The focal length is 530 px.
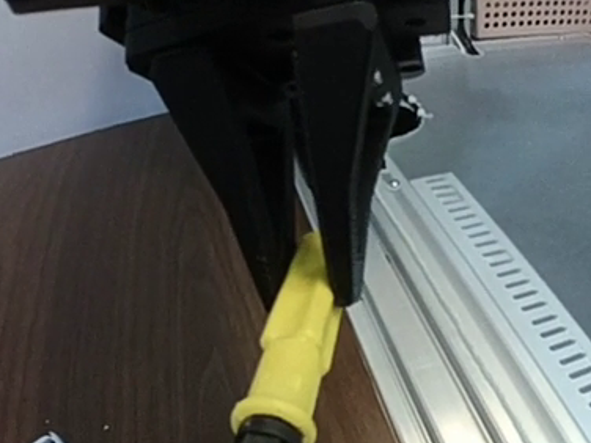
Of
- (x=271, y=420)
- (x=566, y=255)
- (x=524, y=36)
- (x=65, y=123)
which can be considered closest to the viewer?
(x=271, y=420)

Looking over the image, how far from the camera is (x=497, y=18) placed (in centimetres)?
68.8

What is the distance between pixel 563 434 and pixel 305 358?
0.612 feet

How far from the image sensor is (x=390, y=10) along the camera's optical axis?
139 millimetres

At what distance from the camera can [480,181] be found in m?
0.42

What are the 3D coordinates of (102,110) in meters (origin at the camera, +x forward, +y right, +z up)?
(0.652, -0.252, 0.145)

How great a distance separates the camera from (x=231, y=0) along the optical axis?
12.7cm

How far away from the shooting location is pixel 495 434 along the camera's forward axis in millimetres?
236

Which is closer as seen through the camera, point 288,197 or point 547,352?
point 288,197

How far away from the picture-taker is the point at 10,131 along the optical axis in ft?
2.10

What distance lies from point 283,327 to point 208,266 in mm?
257

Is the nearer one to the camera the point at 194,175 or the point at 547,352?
the point at 547,352

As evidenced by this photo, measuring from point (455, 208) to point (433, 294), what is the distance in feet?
0.31

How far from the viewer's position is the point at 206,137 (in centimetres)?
13.7

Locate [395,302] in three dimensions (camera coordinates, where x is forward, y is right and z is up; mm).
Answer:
(323, 62, -50)

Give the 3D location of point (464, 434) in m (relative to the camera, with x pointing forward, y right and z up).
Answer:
(0.241, 0.084, -0.107)

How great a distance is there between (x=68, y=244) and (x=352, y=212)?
0.36m

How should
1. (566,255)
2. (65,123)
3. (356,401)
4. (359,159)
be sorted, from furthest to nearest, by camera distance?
(65,123)
(566,255)
(356,401)
(359,159)

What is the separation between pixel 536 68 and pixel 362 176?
0.58m

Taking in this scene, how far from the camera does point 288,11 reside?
0.12 m

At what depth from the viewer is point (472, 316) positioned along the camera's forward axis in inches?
11.90

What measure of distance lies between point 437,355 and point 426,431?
1.96 inches

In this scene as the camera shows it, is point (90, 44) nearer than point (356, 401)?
No
